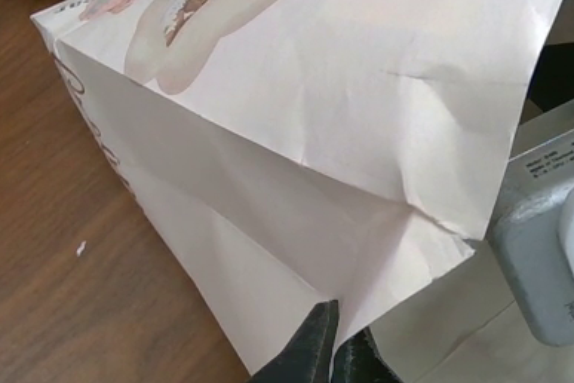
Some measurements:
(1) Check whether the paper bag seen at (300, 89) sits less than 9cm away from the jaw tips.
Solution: Yes.
